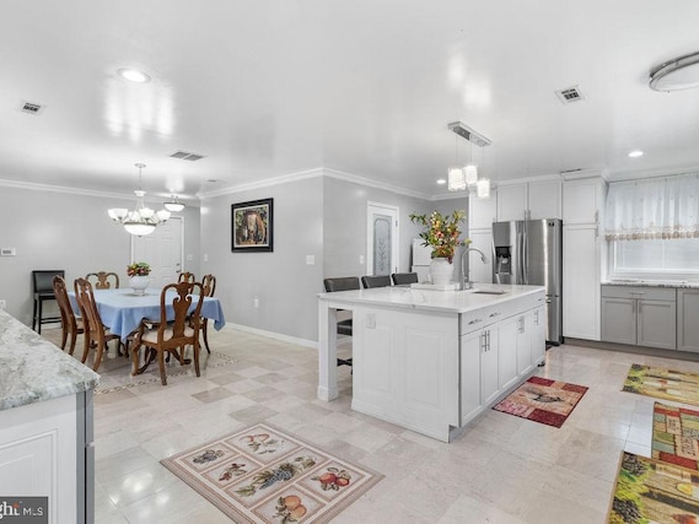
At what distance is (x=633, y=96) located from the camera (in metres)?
2.77

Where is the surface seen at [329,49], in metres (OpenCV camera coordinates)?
(-0.11, -1.19, 2.21)

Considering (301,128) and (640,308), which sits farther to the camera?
(640,308)

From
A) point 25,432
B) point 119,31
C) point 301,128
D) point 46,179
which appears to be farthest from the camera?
point 46,179

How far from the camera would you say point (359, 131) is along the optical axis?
3663 millimetres

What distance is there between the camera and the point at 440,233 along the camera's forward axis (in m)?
3.49

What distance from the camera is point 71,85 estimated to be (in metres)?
2.69

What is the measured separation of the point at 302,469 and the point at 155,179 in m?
5.22

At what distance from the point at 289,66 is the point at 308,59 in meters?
0.16

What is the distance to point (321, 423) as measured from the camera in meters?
2.83

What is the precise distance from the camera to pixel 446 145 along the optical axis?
4.08 metres

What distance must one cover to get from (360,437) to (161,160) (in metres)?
4.00

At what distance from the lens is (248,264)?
6232mm

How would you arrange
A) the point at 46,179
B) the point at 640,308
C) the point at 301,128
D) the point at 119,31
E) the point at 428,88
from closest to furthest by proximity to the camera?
the point at 119,31 < the point at 428,88 < the point at 301,128 < the point at 640,308 < the point at 46,179

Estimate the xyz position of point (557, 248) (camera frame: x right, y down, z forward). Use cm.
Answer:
(280, -18, 524)

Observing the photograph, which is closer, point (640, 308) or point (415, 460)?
point (415, 460)

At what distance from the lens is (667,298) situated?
4.64 metres

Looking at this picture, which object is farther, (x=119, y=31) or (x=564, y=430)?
(x=564, y=430)

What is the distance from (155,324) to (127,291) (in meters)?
1.26

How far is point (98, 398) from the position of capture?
3.33 m

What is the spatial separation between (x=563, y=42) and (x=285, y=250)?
423 centimetres

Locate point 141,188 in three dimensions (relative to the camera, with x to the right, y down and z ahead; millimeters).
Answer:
(-3488, -1241, 6664)

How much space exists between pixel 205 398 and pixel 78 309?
8.68ft
